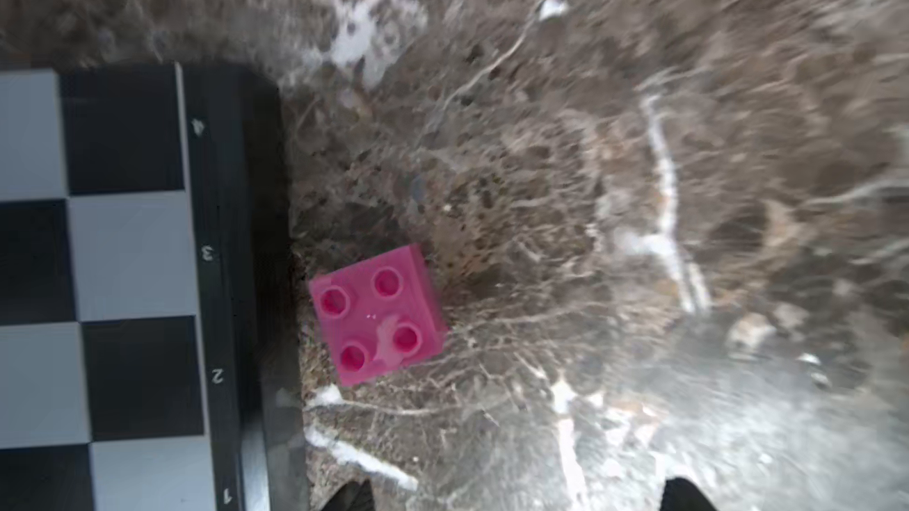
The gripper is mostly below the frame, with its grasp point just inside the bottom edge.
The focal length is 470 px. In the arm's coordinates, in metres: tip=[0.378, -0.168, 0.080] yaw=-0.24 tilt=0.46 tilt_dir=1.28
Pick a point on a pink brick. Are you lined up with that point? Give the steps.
Pink brick: at (378, 312)
Spot straight below the gripper: (504, 392)
Error right in the picture ≈ -0.037 m
Error up in the picture ≈ 0.029 m
Picture right, in the arm's axes = (cos(yaw), sin(yaw)) = (cos(-0.24), sin(-0.24)) = (0.971, -0.238)
Picture up, in the arm's axes = (-sin(yaw), cos(yaw)) = (0.238, 0.971)
Move = error right × picture right + error up × picture up = -0.037 × (0.971, -0.238) + 0.029 × (0.238, 0.971) = (-0.029, 0.037) m
Goal = tip + move = (0.378, -0.168) + (-0.029, 0.037) = (0.349, -0.131) m
Distance to move = √((-0.029)² + 0.037²) = 0.047 m
Lined up (within 0.02 m)? 0.047 ≥ 0.02, so no
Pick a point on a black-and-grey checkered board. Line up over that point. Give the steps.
Black-and-grey checkered board: at (35, 466)
Spot straight below the gripper: (504, 392)
Error right in the picture ≈ -0.129 m
Error up in the picture ≈ -0.009 m
Picture right, in the arm's axes = (cos(yaw), sin(yaw)) = (cos(-0.24), sin(-0.24)) = (0.971, -0.238)
Picture up, in the arm's axes = (-sin(yaw), cos(yaw)) = (0.238, 0.971)
Move = error right × picture right + error up × picture up = -0.129 × (0.971, -0.238) + (-0.009) × (0.238, 0.971) = (-0.127, 0.022) m
Goal = tip + move = (0.378, -0.168) + (-0.127, 0.022) = (0.251, -0.146) m
Distance to move = √((-0.127)² + 0.022²) = 0.129 m
Lined up already (within 0.02 m)? 0.129 ≥ 0.02, so no
